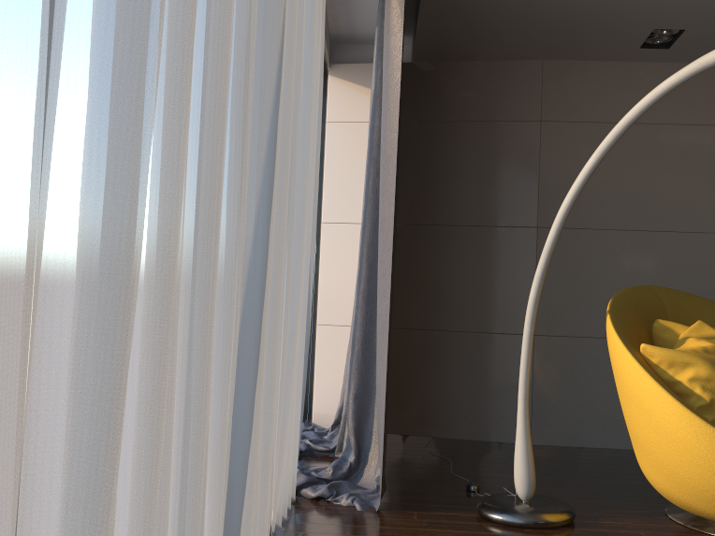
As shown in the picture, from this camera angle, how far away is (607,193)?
5226 millimetres

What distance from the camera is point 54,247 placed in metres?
0.82

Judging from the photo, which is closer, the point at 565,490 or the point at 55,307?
the point at 55,307

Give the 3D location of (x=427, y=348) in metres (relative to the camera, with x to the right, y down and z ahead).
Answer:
(0.46, 0.53, 5.42)

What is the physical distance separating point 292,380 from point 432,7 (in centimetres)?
245

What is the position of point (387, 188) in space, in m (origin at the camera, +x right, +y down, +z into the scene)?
(0.13, -0.34, 3.53)

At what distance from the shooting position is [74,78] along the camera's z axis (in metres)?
0.84

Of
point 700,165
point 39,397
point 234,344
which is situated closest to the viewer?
point 39,397

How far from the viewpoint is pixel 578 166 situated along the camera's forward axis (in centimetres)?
525

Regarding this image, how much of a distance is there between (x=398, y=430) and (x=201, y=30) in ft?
14.4

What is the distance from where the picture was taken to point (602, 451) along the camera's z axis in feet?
16.6

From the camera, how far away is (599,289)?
521 centimetres

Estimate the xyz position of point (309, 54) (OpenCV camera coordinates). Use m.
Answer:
(-0.18, -0.80, 3.11)

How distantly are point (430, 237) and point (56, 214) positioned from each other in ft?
15.4

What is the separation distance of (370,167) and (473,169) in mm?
1672

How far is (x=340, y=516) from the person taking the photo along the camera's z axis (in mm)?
3326

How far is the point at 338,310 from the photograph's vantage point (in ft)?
18.4

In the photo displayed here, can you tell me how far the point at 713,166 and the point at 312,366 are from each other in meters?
2.98

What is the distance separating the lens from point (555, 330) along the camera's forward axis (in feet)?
17.1

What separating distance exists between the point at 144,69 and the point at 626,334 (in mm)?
2866

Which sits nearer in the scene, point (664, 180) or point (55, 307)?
point (55, 307)

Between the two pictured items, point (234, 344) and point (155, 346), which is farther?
point (234, 344)

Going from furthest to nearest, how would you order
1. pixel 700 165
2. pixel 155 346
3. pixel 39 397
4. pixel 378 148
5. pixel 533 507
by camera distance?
pixel 700 165
pixel 378 148
pixel 533 507
pixel 155 346
pixel 39 397
